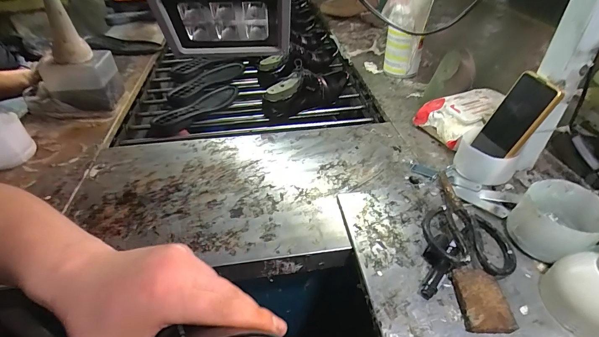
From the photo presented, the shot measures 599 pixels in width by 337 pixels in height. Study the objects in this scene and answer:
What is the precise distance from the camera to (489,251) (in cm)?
42.4

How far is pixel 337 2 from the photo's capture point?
1371mm

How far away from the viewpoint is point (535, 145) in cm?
50.7

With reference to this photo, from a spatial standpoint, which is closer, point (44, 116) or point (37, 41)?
point (44, 116)

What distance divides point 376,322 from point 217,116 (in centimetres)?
61.0

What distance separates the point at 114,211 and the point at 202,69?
585mm

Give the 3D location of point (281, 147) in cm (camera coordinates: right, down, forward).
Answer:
(-3.5, -4.0, 62.0)

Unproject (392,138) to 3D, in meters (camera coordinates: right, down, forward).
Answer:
(0.180, -0.057, 0.632)

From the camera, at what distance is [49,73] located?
2.283 ft

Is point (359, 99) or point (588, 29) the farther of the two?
point (359, 99)

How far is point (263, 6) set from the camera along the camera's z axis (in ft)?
0.91

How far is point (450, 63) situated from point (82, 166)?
75.3 cm

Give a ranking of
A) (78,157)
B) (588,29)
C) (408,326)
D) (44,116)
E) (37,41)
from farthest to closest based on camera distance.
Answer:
(37,41) → (44,116) → (78,157) → (588,29) → (408,326)

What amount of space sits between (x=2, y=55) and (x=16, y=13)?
1085 mm

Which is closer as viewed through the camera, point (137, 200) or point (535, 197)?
point (535, 197)

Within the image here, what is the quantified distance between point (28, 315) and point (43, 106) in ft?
1.45

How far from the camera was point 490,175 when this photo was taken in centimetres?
49.9

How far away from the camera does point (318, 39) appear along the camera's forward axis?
1.17m

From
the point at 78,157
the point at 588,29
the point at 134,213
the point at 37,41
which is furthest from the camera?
the point at 37,41

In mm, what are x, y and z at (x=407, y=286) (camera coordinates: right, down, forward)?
(128, 141, 389)

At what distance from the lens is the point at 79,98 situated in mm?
723

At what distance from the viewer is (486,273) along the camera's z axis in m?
0.38

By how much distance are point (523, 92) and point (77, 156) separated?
0.78m
